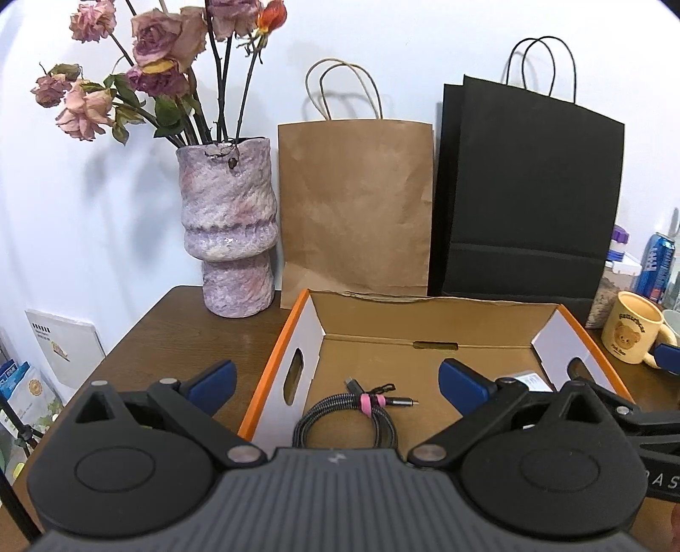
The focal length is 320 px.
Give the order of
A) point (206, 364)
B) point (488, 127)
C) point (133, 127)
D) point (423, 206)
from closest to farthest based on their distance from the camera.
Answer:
1. point (488, 127)
2. point (206, 364)
3. point (423, 206)
4. point (133, 127)

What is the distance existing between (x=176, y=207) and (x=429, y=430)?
51.3 cm

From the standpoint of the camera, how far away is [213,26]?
21.3 cm

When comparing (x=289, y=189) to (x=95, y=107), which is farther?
(x=289, y=189)

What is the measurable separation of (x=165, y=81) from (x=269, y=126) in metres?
0.209

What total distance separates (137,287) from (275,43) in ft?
1.767

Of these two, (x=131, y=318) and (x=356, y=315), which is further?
(x=131, y=318)

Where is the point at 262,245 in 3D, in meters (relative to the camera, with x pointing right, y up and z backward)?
(-0.098, 0.049, -0.399)

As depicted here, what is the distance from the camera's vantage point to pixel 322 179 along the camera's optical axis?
1.319 ft

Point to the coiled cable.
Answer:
[353, 414]

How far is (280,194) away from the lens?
16.94 inches

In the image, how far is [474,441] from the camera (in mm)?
63

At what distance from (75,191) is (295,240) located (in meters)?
0.531

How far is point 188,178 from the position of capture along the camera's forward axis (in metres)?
0.342

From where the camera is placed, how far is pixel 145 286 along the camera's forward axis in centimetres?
57.6

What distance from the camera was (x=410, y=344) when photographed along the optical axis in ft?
1.279

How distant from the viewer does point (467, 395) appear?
4.34 inches

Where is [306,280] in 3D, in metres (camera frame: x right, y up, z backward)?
(-0.045, 0.004, -0.456)

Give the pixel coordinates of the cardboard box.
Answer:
[429,316]
